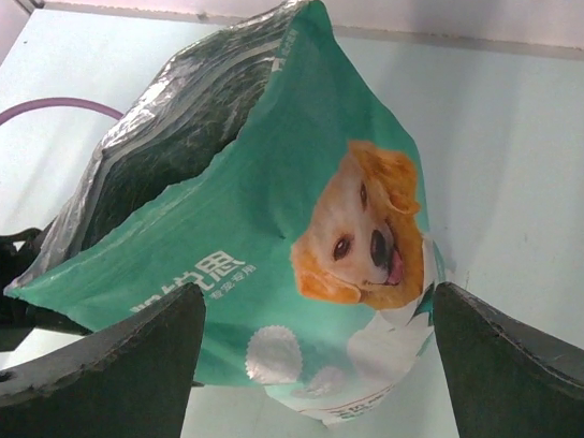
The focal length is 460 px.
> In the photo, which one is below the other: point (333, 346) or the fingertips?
point (333, 346)
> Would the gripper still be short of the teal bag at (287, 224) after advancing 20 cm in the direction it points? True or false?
false
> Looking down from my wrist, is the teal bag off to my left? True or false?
true
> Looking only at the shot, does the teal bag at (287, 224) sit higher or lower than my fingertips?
higher
